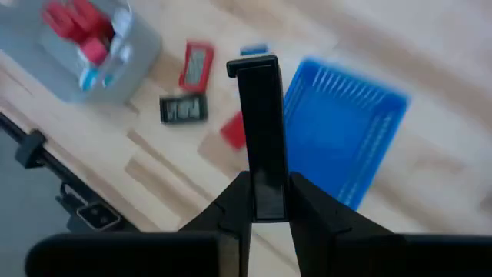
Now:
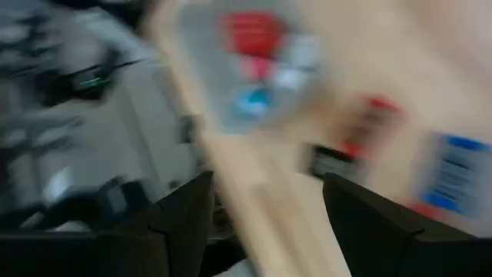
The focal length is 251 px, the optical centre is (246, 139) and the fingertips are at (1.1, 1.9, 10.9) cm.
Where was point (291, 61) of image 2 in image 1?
[117, 34]
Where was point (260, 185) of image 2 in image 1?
[132, 158]
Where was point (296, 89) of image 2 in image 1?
[126, 57]
